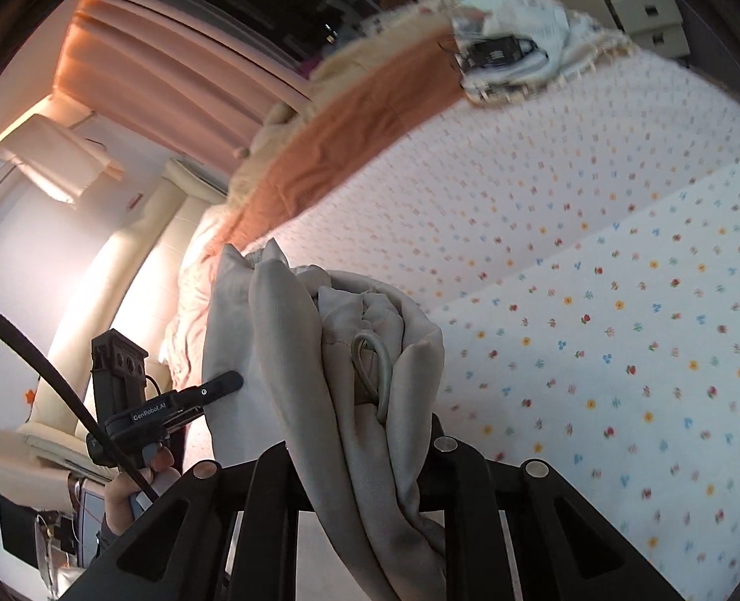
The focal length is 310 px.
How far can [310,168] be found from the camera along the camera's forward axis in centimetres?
66.8

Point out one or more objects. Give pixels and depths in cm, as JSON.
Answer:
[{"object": "bunched garment", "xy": [274, 344], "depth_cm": 8.1}, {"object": "cream sofa", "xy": [126, 271], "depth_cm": 109.3}]

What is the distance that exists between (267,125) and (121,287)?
1010 millimetres

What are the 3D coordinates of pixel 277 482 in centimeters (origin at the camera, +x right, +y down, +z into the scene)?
(-2.3, 4.5, 6.4)

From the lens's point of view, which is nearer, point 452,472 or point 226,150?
point 452,472

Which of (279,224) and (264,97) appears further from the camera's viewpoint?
(264,97)

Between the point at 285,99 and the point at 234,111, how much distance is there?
0.285m

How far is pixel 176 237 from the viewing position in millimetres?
1344

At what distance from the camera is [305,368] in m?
0.080

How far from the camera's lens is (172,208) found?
139.7 cm

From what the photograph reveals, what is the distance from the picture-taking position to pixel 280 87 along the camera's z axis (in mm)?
1063

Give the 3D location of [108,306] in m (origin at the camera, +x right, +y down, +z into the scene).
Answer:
(-1.132, 0.025, 0.978)

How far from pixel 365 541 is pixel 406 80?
68.8 cm

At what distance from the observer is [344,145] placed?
2.027ft

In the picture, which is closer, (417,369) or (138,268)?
(417,369)

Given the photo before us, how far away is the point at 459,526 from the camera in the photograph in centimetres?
5.2

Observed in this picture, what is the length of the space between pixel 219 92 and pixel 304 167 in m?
0.963

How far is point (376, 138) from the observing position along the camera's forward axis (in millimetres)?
590
